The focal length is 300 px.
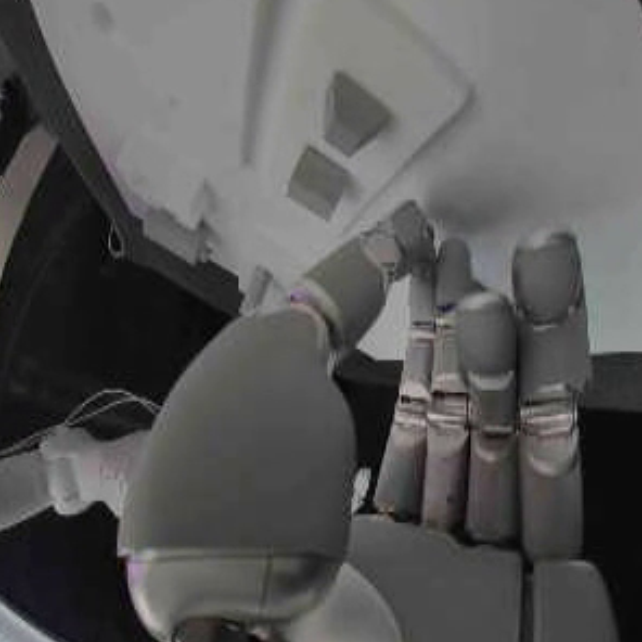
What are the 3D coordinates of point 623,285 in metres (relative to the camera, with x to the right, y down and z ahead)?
(0.137, -0.017, 0.087)

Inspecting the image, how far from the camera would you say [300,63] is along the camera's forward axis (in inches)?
3.45

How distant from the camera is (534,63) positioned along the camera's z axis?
0.180ft

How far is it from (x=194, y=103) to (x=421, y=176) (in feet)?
0.363

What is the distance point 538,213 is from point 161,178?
23.2 cm

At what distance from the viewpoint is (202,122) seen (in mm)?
134

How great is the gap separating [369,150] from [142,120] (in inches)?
5.85

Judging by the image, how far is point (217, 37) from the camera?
8.7 cm

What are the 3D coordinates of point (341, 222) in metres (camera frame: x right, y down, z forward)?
(0.011, -0.044, 0.158)

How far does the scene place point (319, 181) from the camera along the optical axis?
0.115 metres

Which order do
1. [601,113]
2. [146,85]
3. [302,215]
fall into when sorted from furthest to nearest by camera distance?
[302,215], [146,85], [601,113]

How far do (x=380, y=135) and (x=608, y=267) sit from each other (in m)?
0.109

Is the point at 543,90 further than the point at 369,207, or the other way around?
the point at 369,207

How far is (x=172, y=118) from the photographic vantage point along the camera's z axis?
0.458 ft

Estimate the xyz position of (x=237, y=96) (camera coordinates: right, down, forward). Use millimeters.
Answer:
(-37, -76, 110)

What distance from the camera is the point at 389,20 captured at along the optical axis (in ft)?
0.212

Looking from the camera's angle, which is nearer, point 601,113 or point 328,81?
point 601,113

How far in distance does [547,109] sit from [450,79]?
31 millimetres

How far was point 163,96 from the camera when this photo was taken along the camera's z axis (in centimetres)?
12.6

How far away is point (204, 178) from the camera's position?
0.626 feet

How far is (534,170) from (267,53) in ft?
0.340

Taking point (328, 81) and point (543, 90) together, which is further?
point (328, 81)

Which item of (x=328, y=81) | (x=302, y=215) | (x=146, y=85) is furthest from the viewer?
(x=302, y=215)
